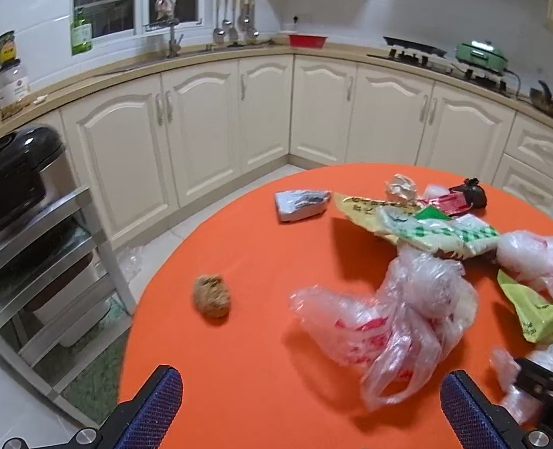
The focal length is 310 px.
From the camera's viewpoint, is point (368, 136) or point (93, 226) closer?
point (93, 226)

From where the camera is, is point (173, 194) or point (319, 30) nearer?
point (173, 194)

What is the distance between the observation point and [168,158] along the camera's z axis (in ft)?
4.620

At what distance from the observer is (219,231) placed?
0.385 meters

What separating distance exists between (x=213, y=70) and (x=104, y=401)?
4.699 feet

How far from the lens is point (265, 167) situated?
199.6cm

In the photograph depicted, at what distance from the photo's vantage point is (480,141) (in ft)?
4.258

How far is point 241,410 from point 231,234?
21.2 cm

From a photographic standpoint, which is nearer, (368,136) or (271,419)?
(271,419)

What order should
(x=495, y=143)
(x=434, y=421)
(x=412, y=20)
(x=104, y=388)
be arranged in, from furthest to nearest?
(x=412, y=20) → (x=495, y=143) → (x=104, y=388) → (x=434, y=421)

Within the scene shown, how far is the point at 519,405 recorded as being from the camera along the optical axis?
0.455ft

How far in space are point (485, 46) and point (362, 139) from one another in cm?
90.0

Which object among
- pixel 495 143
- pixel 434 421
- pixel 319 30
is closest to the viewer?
pixel 434 421

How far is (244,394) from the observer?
0.712 ft

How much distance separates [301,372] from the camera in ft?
0.761

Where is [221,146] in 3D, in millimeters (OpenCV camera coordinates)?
(-293, -416, 1640)

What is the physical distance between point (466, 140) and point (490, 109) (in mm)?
217

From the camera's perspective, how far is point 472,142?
1.328 meters

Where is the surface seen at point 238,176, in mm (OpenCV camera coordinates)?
(-221, -282, 1830)

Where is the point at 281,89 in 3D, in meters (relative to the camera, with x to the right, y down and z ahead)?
(0.010, -0.815, 1.806)

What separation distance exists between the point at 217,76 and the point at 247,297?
1.401 metres

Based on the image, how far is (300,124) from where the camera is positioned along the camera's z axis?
195.9 cm

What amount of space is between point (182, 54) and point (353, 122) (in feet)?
3.400
